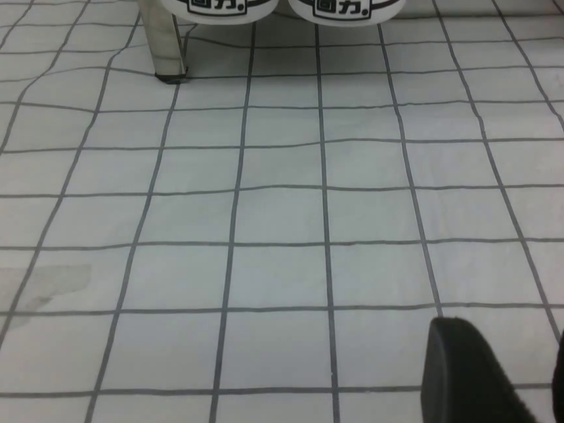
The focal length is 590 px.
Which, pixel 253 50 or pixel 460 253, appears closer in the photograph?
pixel 460 253

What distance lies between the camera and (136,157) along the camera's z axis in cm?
34.6

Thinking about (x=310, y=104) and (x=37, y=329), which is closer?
(x=37, y=329)

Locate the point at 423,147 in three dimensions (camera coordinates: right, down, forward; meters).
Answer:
(0.085, -0.039, 0.357)

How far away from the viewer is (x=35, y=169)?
34.1 centimetres

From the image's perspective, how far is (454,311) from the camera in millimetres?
270

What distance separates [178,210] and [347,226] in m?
0.09

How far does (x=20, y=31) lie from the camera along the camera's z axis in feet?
1.54

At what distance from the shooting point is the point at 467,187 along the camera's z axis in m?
0.33

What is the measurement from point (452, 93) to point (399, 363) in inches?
8.52

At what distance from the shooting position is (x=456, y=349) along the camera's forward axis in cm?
9.9

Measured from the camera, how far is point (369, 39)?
17.87 inches

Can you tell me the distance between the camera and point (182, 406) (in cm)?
23.5

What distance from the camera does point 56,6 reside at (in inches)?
19.86

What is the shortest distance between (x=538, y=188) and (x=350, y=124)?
11.7cm

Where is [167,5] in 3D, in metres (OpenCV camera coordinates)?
(-0.068, -0.122, 0.355)

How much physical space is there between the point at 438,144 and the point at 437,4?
19.4cm

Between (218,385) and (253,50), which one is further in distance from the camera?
(253,50)

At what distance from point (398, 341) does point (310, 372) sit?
42 millimetres

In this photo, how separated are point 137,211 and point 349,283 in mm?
118

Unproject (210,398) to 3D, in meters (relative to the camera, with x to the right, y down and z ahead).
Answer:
(-0.029, 0.076, 0.239)
